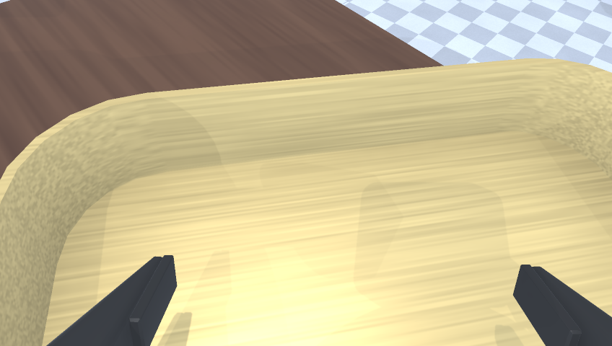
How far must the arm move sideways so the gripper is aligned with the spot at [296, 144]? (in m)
left: 0.014 metres
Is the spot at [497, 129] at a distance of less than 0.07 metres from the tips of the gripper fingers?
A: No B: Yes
A
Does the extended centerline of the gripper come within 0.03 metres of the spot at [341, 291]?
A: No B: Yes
B
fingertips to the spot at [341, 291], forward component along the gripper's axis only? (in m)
0.018 metres
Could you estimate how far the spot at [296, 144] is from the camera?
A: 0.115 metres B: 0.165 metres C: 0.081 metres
B
